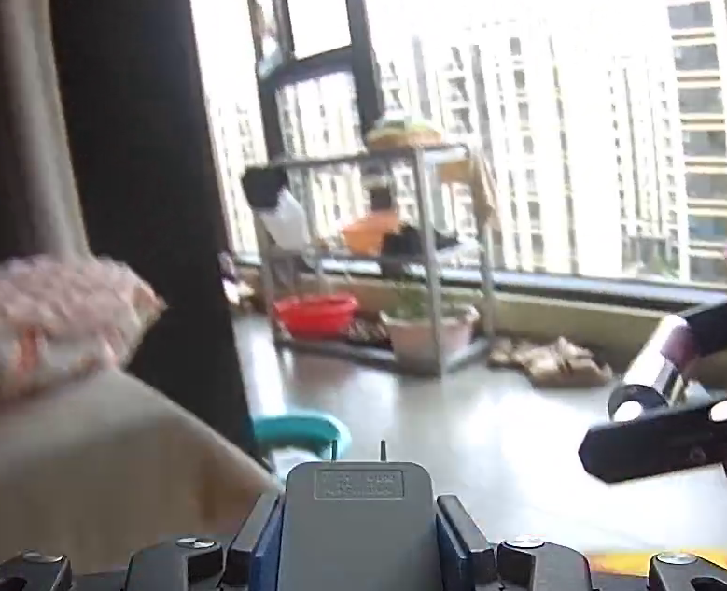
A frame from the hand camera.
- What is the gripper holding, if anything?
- The gripper is holding a grey, plug-like object with two thin metal prongs.
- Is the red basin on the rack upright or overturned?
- The red basin is upright.
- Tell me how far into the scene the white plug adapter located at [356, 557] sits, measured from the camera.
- 0.4 ft
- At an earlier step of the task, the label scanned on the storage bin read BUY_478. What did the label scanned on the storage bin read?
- The label on the storage bin read BUY_478.
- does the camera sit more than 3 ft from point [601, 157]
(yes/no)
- Yes
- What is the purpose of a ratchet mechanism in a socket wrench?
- It allows the fastener to be turned in one direction while the handle swings back freely in the other.
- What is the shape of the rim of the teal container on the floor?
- The rim of the teal container is rounded.
